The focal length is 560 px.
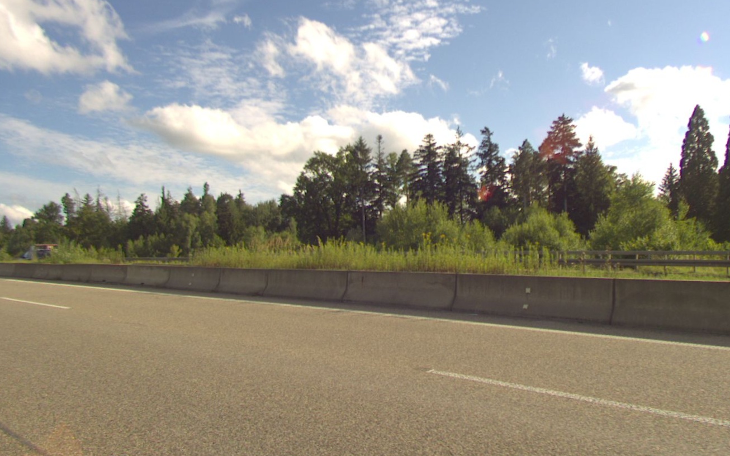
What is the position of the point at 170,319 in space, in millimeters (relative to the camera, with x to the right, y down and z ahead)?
(-4168, 1909, 12251)

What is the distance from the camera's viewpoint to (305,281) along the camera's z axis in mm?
15860

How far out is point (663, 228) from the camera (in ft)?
118

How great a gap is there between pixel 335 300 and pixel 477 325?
545 cm

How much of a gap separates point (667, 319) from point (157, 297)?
14985 millimetres

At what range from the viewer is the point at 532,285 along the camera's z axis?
10.9 m

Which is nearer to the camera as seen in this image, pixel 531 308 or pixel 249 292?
pixel 531 308

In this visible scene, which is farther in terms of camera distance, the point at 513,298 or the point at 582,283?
the point at 513,298

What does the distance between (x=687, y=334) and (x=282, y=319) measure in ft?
24.9

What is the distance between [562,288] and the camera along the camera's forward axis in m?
10.5

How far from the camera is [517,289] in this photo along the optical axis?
36.8ft

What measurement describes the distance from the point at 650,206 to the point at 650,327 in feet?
99.9

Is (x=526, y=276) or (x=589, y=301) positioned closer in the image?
(x=589, y=301)

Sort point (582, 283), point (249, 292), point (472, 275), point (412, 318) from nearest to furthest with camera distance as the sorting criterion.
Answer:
point (582, 283) → point (412, 318) → point (472, 275) → point (249, 292)

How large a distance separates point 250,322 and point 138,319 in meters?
2.83

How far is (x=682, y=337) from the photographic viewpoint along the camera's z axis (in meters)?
8.36

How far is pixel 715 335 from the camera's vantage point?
8.29m

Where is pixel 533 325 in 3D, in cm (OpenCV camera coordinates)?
(308, 173, 997)

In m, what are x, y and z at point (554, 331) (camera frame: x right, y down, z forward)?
(3.21, 1.69, 9.20)

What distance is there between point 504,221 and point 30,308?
6725 cm

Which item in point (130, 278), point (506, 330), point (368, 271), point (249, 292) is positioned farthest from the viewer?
point (130, 278)

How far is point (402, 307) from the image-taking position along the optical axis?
13051 mm

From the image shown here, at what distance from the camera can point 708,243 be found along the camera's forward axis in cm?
4436
